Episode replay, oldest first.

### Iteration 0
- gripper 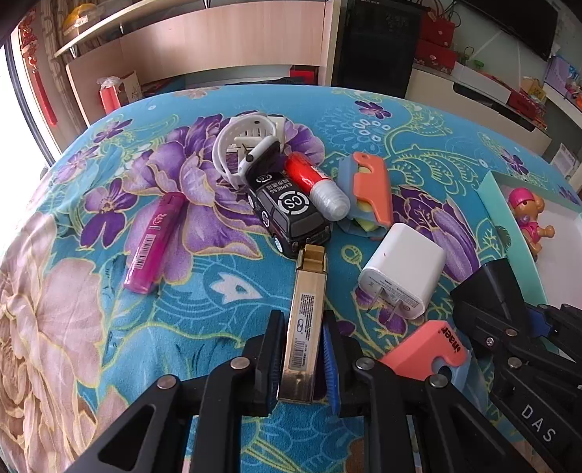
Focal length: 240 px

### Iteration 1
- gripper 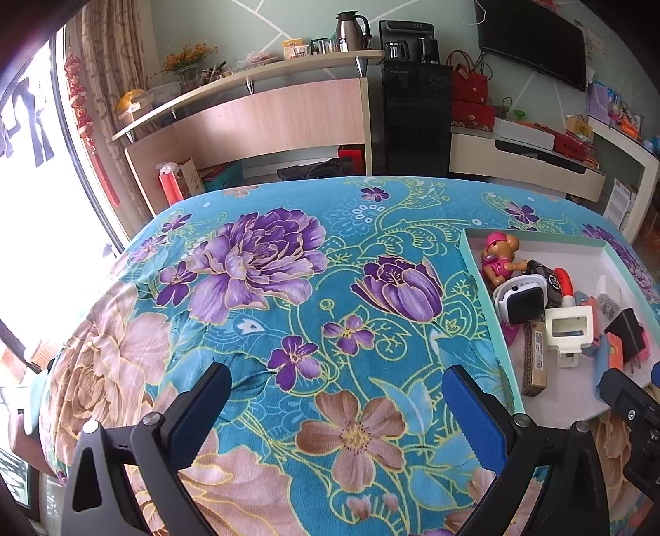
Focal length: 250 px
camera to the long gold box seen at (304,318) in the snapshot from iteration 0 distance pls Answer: Roughly 10.4 cm
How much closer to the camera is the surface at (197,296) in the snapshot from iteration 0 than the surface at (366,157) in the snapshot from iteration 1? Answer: 77.3 cm
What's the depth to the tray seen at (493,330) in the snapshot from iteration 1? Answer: Roughly 18.2 cm
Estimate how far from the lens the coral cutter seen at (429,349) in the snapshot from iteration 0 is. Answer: Roughly 9.4 cm
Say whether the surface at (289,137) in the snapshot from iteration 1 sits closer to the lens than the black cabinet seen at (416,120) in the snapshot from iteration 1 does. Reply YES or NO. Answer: NO
